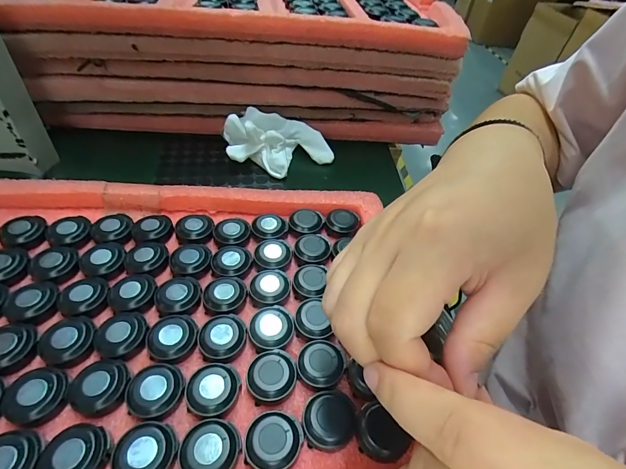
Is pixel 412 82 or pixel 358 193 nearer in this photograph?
pixel 358 193

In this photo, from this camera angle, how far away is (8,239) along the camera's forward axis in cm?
25.9

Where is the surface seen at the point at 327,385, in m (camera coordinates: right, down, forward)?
(0.009, 0.090, 0.209)

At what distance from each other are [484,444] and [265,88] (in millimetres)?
369

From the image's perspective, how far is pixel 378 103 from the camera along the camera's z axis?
40.0cm

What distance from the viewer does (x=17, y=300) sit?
226mm

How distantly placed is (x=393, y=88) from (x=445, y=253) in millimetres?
311

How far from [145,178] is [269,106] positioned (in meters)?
0.211

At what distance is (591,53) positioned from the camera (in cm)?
23.1

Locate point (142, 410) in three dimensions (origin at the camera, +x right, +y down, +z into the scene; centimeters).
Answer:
(-9.3, 9.6, 19.1)

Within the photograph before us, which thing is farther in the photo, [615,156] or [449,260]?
[615,156]

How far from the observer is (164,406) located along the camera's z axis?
19.5 cm

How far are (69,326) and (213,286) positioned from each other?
8.8 centimetres

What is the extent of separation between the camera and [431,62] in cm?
35.9

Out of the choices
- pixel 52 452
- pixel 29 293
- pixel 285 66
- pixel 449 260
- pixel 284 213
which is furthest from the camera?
pixel 285 66

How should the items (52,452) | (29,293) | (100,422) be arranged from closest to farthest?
(52,452), (100,422), (29,293)

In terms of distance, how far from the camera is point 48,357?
0.207 meters

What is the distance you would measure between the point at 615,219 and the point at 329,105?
287 mm

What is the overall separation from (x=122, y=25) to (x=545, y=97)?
13.95 inches

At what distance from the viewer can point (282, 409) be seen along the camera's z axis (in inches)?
8.18

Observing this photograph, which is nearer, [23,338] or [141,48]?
[23,338]

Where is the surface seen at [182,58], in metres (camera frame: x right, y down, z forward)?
(-0.126, -0.170, 0.337)

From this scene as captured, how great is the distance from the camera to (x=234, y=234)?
0.283 m
